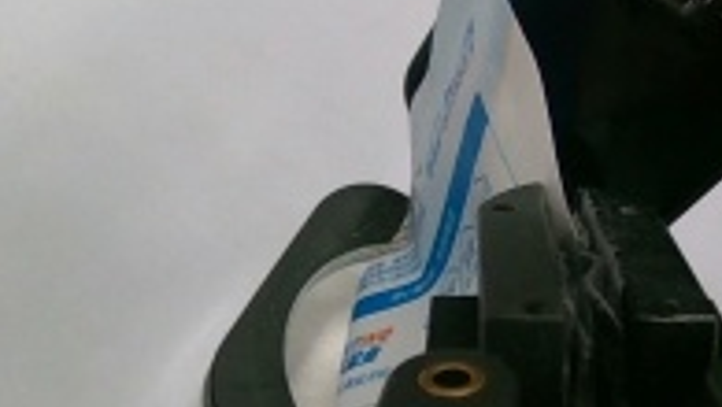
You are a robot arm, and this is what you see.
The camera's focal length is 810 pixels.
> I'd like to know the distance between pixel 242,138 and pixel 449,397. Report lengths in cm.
It comes to 22.9 centimetres.
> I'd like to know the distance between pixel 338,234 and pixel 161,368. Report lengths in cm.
It comes to 8.9 centimetres.
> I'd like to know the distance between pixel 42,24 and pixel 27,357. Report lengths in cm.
It comes to 11.5 centimetres.
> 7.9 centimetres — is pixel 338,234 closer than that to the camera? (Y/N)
N
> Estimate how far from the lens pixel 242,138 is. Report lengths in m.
That's 0.292 metres.
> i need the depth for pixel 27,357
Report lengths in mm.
Roughly 243 millimetres from the viewpoint.
